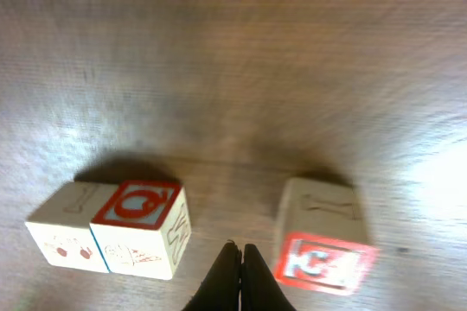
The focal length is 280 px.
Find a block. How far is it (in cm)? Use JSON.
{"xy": [140, 224], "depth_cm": 10.8}
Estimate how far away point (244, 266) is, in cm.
7.6
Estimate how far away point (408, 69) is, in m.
0.09
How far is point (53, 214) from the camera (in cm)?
11.8
